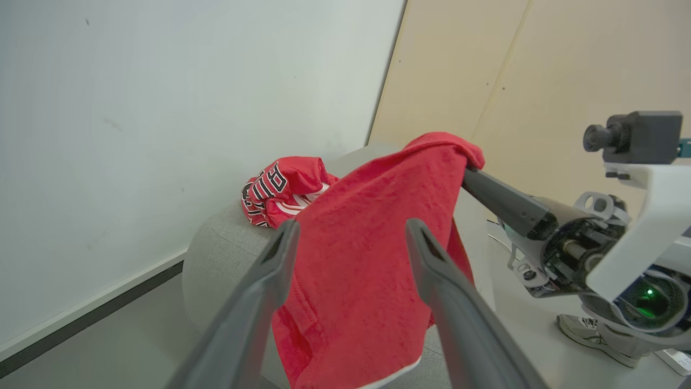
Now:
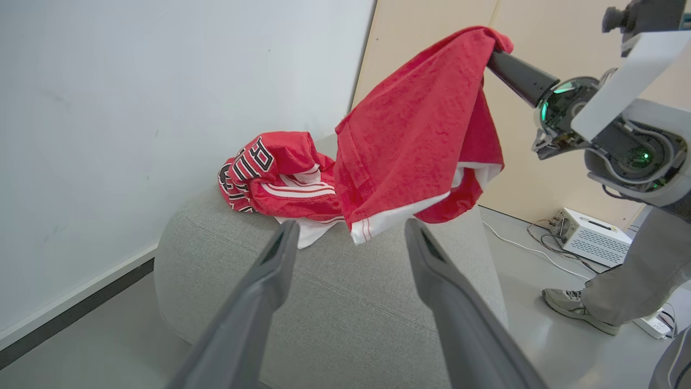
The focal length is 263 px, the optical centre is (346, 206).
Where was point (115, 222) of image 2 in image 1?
[152, 228]
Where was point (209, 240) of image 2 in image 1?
[229, 249]
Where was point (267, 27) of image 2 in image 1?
[292, 58]
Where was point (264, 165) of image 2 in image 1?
[279, 187]
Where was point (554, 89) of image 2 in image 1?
moved
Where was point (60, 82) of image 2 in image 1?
[117, 112]
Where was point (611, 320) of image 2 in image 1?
[629, 352]
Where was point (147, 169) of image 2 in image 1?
[182, 183]
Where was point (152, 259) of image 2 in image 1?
[181, 262]
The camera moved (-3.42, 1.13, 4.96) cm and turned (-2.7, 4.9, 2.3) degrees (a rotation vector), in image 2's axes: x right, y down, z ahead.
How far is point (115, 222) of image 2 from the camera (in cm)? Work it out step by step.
Match in image 1: (152, 228)
Lens distortion: too large to triangulate
Depth: about 52.8 cm
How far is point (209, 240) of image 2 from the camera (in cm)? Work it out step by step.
Match in image 1: (229, 249)
Lens distortion: small
Corrected for the turn = (229, 249) rotated by (2.7, -4.9, -2.3) degrees = (204, 243)
Shift in x = 204 - 209 = -5 px, too small to triangulate
Depth: about 37.0 cm
